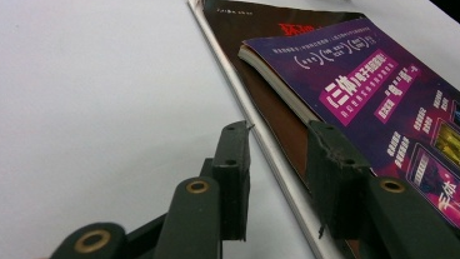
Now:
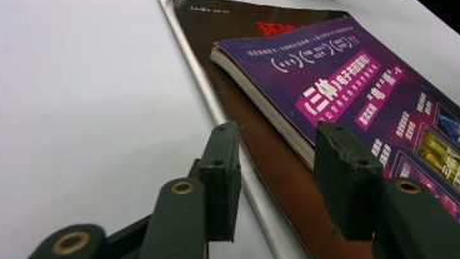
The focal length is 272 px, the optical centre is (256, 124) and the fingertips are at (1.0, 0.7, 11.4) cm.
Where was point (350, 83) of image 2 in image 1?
[368, 80]
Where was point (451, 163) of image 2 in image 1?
out of view
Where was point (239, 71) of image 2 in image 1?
[266, 67]
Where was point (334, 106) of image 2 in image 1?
[354, 101]
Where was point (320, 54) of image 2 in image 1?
[339, 53]
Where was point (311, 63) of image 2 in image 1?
[331, 61]
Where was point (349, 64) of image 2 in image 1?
[366, 62]
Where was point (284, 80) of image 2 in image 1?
[307, 76]
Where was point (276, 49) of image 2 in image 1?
[298, 47]
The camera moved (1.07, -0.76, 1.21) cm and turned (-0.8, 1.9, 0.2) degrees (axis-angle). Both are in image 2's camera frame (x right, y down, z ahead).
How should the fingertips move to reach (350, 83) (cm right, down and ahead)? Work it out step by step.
In image 1: (368, 80)
Lens distortion: small
With the camera's turn undone = (368, 80) rotated by (0.8, -1.9, -0.2) degrees = (358, 76)
Parallax in x = 358 - 350 = 8 px, too small to triangulate
Depth by eye ≈ 19.6 cm
Right of the camera = (x - centre x) × depth / focal length = (350 - 256) × 19.6 / 272 = 6.8 cm
Down from the camera = (y - centre y) × depth / focal length = (83 - 124) × 19.6 / 272 = -3.0 cm
From the fingertips = (right, down, depth) - fingertips = (6.8, -3.0, 19.6) - (1.0, 0.7, 11.4) = (5.8, -3.7, 8.2) cm
Would closing now pinch that exact spot? no
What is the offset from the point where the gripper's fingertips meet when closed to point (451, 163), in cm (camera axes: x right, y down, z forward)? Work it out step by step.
In image 1: out of view, so can't triangulate
Depth by eye ≈ 18.7 cm
Right of the camera ≈ 13.6 cm
Down from the camera ≈ 2.7 cm
From the fingertips = (right, down, depth) - fingertips = (13.6, 2.7, 18.7) - (1.0, 0.7, 11.4) = (12.6, 2.0, 7.3) cm
Would closing now pinch that exact spot? no
